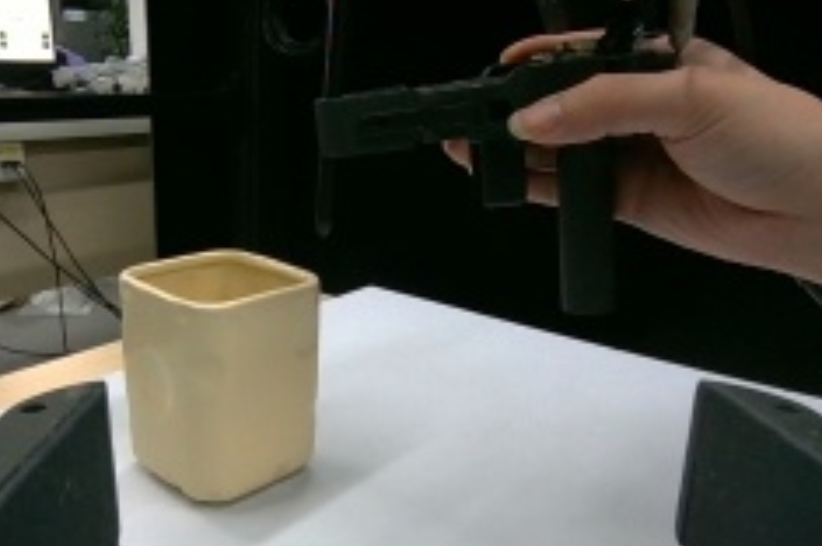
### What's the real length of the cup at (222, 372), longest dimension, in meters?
I'd put the cup at (222, 372) at 0.139 m.

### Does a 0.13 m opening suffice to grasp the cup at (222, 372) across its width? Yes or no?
yes

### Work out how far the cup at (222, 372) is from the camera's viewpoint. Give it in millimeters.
350 mm, roughly.

